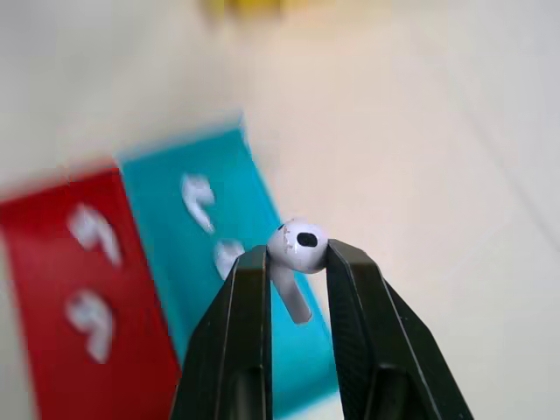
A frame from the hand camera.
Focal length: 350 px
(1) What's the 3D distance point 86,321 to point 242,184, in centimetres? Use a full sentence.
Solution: Measured in 3D, the distance from point 86,321 to point 242,184 is 12.2 centimetres.
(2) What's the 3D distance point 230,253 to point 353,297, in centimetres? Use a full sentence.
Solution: Measured in 3D, the distance from point 230,253 to point 353,297 is 14.1 centimetres.
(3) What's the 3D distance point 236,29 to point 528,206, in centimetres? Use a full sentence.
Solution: Measured in 3D, the distance from point 236,29 to point 528,206 is 25.8 centimetres.
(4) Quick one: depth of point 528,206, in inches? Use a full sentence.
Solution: The depth of point 528,206 is 9.8 inches.
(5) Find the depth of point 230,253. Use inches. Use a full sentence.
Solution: Along the camera's viewing axis, point 230,253 is 8.1 inches out.
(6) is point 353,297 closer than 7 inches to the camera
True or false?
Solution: True.
